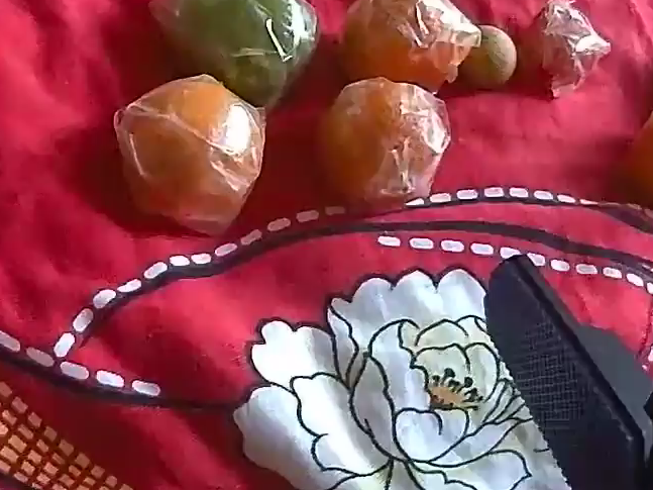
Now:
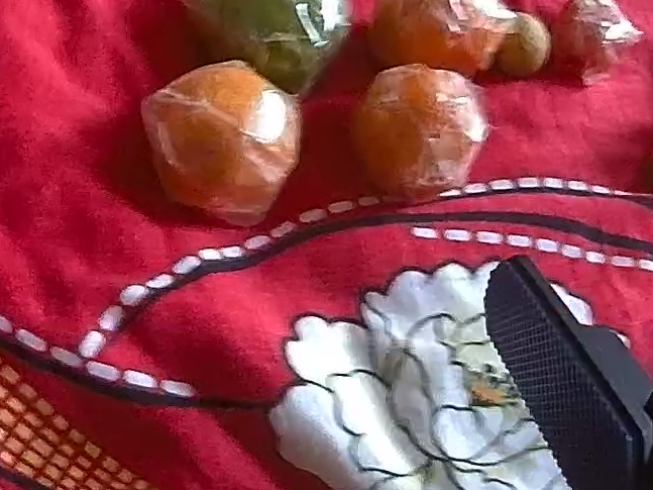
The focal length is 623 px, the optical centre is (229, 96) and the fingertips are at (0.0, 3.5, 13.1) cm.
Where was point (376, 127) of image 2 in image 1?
[340, 139]
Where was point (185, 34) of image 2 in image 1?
[157, 49]
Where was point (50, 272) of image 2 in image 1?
[25, 276]
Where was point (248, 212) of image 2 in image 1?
[215, 221]
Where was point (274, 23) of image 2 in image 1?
[242, 39]
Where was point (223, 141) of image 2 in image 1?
[191, 153]
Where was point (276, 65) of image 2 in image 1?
[244, 79]
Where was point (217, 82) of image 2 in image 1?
[185, 96]
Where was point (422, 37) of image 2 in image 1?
[386, 52]
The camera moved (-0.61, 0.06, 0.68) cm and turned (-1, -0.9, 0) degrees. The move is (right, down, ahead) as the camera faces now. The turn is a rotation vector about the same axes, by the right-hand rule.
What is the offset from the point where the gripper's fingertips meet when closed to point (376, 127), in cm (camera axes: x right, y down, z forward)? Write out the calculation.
Same point in image 1: (340, 139)
Lens distortion: too large to triangulate
Depth: about 16.3 cm
Right of the camera = (x - centre x) * depth / focal length = (376 - 229) * 16.3 / 623 = 3.8 cm
Down from the camera = (y - centre y) * depth / focal length = (127 - 96) * 16.3 / 623 = 0.8 cm
Offset = (right, down, depth) - fingertips = (3.8, 0.8, 16.3) - (0.0, 3.5, 13.1) = (3.8, -2.7, 3.2) cm
Between the fingers? no
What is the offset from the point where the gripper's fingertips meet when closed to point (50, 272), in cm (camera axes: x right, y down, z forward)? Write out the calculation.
Same point in image 1: (25, 276)
Lens distortion: too large to triangulate
Depth: about 14.5 cm
Right of the camera: about -4.4 cm
Down from the camera: about 4.3 cm
Offset = (right, down, depth) - fingertips = (-4.4, 4.3, 14.5) - (0.0, 3.5, 13.1) = (-4.4, 0.8, 1.4) cm
Between the fingers? maybe
